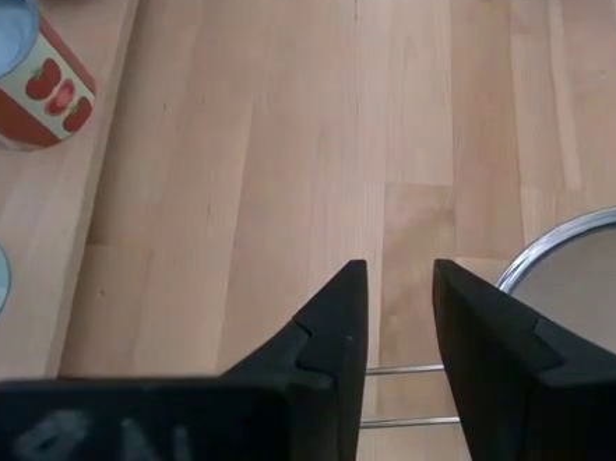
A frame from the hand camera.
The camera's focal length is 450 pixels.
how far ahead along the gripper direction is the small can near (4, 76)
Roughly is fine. 4 inches in the pointing direction.
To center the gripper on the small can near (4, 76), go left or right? Hmm, left.
